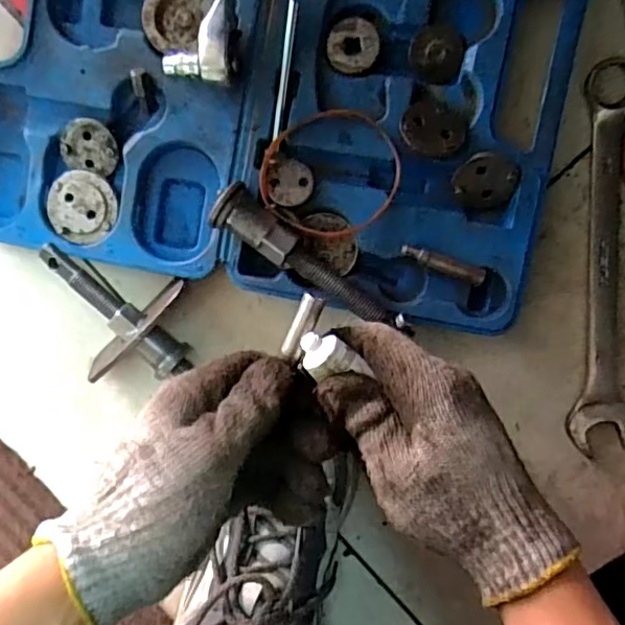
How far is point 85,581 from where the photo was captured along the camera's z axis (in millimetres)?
252

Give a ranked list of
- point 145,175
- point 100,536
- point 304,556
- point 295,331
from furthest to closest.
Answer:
1. point 145,175
2. point 304,556
3. point 295,331
4. point 100,536

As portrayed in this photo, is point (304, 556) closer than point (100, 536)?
No

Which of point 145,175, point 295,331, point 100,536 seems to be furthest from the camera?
point 145,175

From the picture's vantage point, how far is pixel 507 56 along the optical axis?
374mm

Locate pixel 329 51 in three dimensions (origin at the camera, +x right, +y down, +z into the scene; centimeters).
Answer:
(1.1, -17.0, 39.3)

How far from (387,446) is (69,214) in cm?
27.8

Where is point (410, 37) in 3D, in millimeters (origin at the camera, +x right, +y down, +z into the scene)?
(64, -180, 394)

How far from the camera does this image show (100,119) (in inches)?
16.10

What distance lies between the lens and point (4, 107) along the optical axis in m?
0.42

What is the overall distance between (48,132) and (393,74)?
0.24 metres

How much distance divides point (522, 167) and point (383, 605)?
322 millimetres

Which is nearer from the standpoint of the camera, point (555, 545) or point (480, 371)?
point (555, 545)

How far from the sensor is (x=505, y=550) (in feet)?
0.89

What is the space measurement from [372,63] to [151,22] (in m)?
0.15

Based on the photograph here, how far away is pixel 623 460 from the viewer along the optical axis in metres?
0.41

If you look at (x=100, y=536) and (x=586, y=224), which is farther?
(x=586, y=224)

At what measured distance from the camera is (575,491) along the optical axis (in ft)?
1.39

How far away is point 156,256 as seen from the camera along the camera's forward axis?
419 millimetres

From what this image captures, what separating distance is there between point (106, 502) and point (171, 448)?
0.04 metres

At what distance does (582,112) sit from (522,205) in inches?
3.00

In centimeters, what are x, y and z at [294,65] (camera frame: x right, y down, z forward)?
(-1.2, -15.8, 38.6)

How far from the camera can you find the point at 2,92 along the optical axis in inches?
16.44
